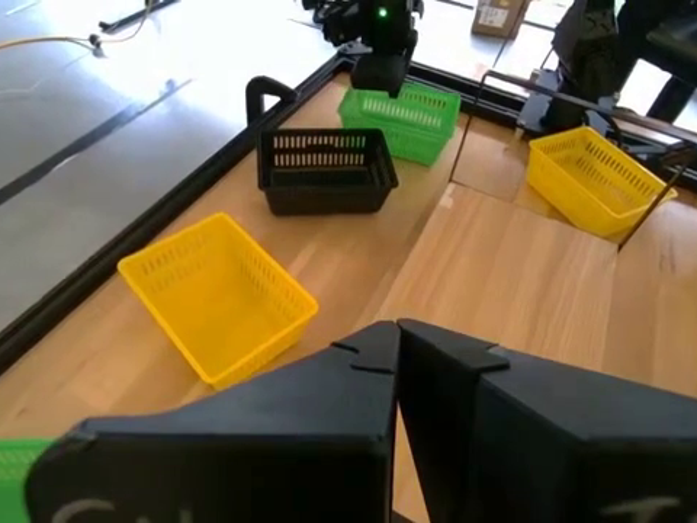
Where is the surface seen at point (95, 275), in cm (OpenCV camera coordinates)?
(-24.8, 1.4, 45.7)

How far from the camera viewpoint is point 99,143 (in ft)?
6.155

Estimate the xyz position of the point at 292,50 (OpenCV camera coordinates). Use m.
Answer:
(-0.301, -1.137, 2.528)

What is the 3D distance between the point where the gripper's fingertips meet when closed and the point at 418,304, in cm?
33.0

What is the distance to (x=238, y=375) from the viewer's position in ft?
1.245

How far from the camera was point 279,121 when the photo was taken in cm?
66.4

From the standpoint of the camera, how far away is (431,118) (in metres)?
0.672

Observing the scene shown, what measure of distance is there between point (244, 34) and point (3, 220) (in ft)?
5.374

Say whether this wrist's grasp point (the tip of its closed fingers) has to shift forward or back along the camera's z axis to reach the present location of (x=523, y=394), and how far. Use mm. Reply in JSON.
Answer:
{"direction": "back", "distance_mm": 57}

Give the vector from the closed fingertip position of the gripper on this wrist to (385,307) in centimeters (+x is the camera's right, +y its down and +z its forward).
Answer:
(2.4, 2.2, 32.0)

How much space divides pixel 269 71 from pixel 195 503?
2.549 meters

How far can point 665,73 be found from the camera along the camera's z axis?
117.8 centimetres

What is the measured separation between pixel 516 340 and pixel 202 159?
5.579ft

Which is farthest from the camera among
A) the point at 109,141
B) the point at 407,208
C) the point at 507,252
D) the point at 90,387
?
the point at 109,141

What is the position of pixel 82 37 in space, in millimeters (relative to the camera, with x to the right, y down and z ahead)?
(-1384, -1165, 2421)

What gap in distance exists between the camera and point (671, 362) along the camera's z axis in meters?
0.460

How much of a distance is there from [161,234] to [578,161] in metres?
0.583

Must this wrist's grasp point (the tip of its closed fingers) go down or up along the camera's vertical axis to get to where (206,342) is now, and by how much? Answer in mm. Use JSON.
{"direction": "down", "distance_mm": 54}

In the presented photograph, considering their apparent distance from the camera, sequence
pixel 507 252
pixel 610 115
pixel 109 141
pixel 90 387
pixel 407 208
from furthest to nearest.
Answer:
pixel 109 141, pixel 610 115, pixel 407 208, pixel 507 252, pixel 90 387

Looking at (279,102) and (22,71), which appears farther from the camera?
(22,71)

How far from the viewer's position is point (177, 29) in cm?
256.6

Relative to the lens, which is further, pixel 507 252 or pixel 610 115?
pixel 610 115

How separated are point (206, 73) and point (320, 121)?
6.201ft

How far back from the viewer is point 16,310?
4.396ft

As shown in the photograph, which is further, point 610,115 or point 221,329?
point 610,115

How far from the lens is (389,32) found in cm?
57.0

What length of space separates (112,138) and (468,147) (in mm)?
1698
